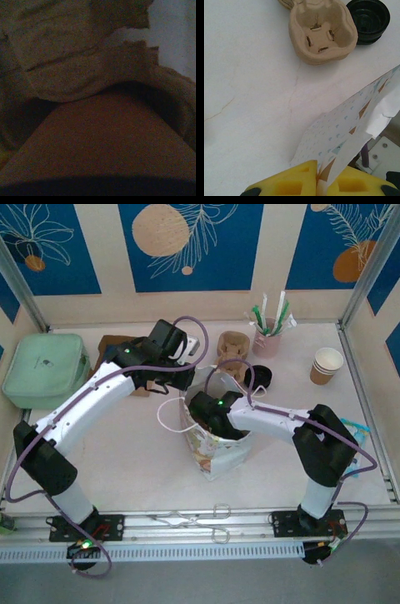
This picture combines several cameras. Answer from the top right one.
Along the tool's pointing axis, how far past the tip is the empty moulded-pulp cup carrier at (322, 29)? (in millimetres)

285 millimetres

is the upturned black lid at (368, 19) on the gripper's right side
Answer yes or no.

Yes

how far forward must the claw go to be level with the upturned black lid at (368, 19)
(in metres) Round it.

0.32 metres

